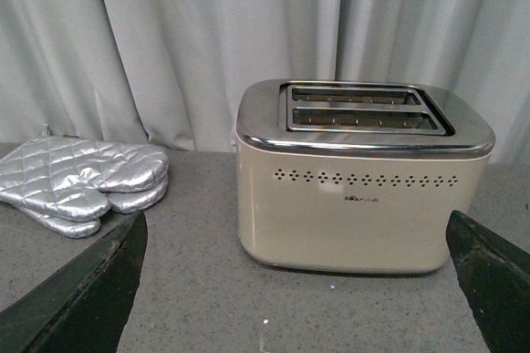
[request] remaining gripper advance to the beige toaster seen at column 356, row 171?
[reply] Still 19.6 cm.
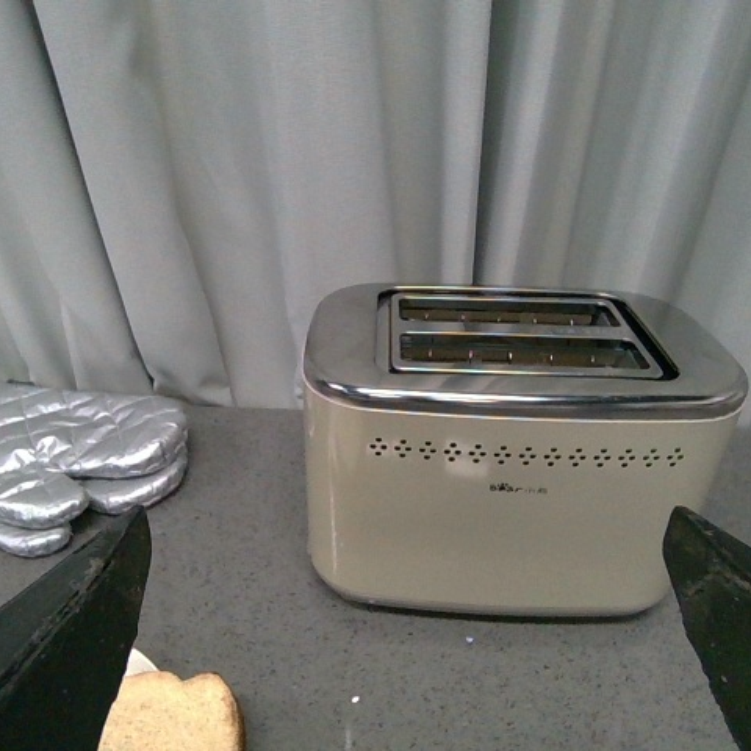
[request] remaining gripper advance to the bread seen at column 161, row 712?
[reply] Still 12.1 cm.
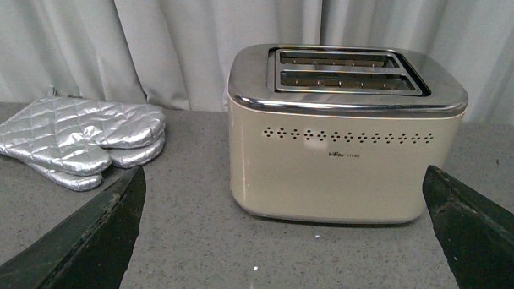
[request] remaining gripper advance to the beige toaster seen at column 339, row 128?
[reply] Still 19.6 cm.
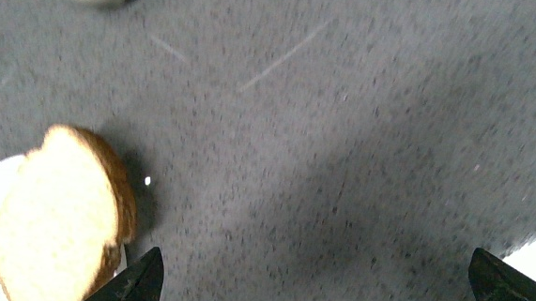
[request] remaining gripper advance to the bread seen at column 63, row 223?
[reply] Still 10.6 cm.
